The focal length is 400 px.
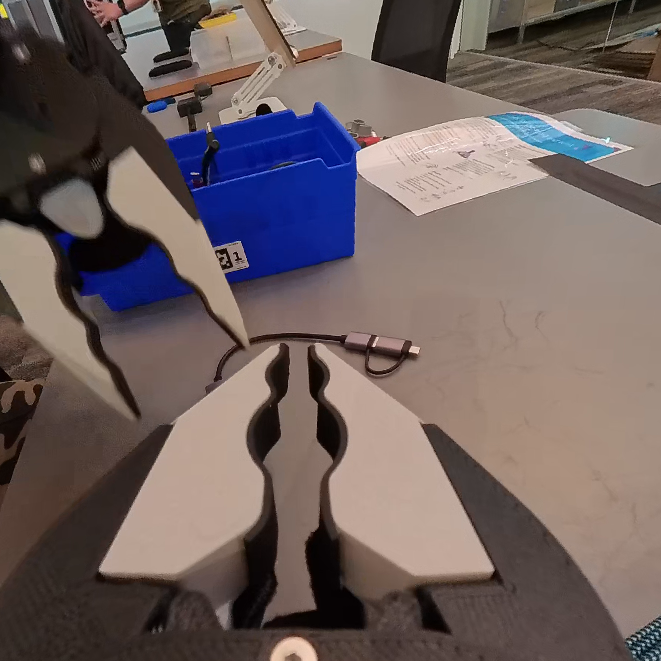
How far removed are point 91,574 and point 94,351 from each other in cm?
14.5

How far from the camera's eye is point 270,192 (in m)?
0.371

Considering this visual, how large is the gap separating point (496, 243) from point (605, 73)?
12.661 ft

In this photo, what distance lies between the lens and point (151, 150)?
0.620 ft

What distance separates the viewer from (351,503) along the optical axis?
7.2 cm

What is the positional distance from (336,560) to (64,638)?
44mm

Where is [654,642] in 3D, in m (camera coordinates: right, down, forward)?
(0.121, 0.118, 0.145)

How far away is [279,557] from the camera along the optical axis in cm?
19.8

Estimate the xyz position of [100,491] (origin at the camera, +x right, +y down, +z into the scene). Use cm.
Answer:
(-4.4, 3.1, 7.0)

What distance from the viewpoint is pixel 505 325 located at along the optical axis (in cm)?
32.6

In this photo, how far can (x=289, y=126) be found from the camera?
1.763ft

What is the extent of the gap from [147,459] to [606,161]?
2.018 feet

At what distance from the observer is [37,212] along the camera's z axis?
0.604ft

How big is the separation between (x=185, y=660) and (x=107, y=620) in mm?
15

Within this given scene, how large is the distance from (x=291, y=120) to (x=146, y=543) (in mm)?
555

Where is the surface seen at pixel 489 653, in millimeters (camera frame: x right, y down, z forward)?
(20, 41, 47)

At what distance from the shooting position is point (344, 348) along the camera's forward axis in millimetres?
328

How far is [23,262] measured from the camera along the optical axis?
0.170 meters
